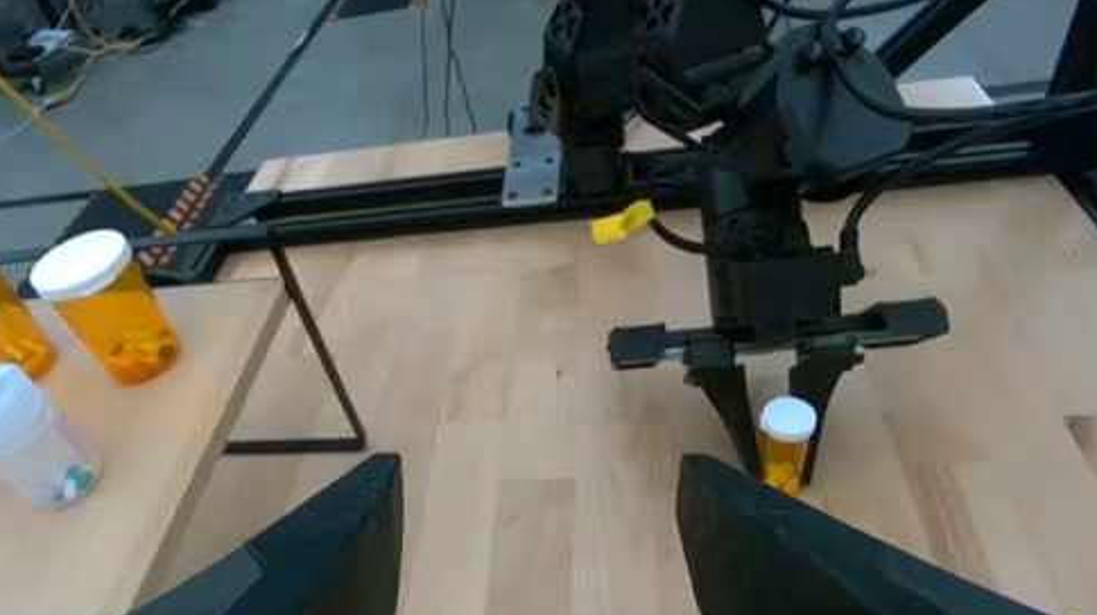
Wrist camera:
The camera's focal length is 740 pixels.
Would the small orange bottle at (x=87, y=274) be left of centre in a horizontally flipped copy of this image? Format: JSON
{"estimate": "no"}
If a curtain were drawn across the photo starting from the left edge, would the white bottle at (x=1, y=414) be hidden before the centre is? Format: JSON
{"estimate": "yes"}
If a gradient fades the image to black at its top edge, which of the white bottle at (x=1, y=414) or the small orange bottle at (x=87, y=274) would be dimmed more? Format: JSON
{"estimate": "the small orange bottle"}
To blur out the small orange bottle at (x=87, y=274) for privacy, which half of the image can stay sharp, right or left? Format: JSON
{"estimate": "right"}
